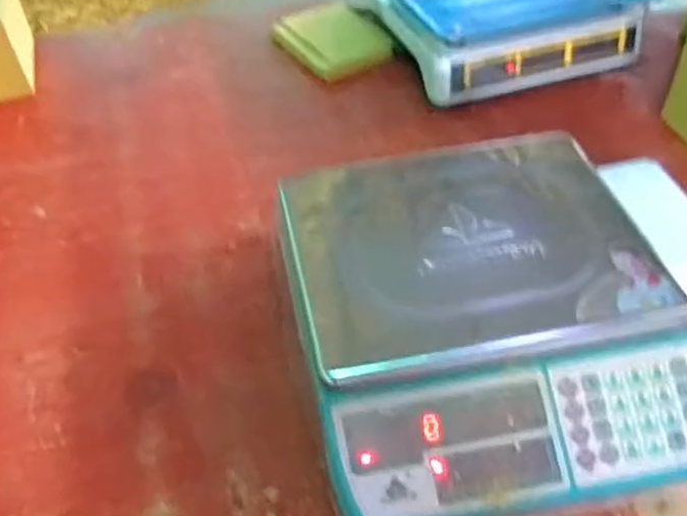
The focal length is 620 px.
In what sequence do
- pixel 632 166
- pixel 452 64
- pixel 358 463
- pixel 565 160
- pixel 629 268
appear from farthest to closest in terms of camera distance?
1. pixel 452 64
2. pixel 632 166
3. pixel 565 160
4. pixel 629 268
5. pixel 358 463

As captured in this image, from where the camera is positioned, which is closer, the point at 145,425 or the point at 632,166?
the point at 145,425

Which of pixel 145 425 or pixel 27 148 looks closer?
pixel 145 425

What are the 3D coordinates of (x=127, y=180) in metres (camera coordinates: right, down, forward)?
(-0.258, -0.093, 0.728)

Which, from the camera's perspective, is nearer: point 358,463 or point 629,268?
point 358,463

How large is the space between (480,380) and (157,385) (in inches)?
11.12

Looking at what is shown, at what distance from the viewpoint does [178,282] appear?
0.629 meters

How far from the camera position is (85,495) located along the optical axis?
19.20 inches

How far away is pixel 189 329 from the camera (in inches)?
23.36

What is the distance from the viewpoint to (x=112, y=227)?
2.230 feet

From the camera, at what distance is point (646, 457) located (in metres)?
0.478

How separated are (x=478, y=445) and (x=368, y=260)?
173mm

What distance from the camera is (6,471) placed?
0.503 metres

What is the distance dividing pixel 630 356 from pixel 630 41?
0.536 meters

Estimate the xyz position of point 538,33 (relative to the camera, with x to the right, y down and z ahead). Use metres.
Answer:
(0.250, -0.288, 0.804)

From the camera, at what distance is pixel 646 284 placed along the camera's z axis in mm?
504

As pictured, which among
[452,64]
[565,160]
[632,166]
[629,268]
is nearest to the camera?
[629,268]

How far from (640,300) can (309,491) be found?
29.8 cm

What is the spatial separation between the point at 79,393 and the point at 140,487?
112 millimetres

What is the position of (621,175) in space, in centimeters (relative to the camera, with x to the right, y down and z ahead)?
(30.6, -9.1, 70.0)

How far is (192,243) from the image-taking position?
26.30 inches

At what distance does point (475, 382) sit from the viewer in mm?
474

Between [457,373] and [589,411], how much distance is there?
103 millimetres
